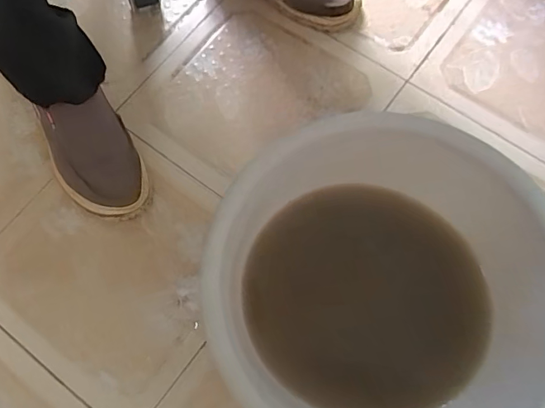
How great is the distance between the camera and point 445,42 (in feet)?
2.22

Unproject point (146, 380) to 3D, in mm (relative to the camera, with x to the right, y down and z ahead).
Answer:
(-148, 207, 455)

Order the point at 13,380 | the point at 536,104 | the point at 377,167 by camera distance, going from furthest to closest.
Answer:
1. the point at 536,104
2. the point at 377,167
3. the point at 13,380

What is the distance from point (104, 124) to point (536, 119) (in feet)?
1.90

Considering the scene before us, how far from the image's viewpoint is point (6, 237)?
503 mm

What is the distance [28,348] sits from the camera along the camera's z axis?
1.483 ft

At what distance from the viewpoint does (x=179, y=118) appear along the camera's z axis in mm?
594

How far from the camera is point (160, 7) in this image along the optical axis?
649 mm

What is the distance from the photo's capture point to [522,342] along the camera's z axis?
436 millimetres

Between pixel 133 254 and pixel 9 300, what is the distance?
0.16 metres

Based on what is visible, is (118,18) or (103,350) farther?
(118,18)

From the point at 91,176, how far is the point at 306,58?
1.162 feet

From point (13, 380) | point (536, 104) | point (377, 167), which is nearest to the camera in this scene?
point (13, 380)

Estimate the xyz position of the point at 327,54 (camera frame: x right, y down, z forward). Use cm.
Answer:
(7.5, -21.6, 64.5)

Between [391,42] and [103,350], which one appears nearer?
[103,350]

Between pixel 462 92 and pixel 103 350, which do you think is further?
pixel 462 92

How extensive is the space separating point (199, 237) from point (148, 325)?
5.02 inches

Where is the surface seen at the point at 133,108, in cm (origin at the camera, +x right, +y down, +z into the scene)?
(-20.3, -13.8, 59.6)

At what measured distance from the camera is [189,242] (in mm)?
521

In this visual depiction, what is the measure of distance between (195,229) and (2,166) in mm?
290

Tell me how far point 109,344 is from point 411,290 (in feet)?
1.19

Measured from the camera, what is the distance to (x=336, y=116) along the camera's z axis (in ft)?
1.97

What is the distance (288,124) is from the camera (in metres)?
0.59
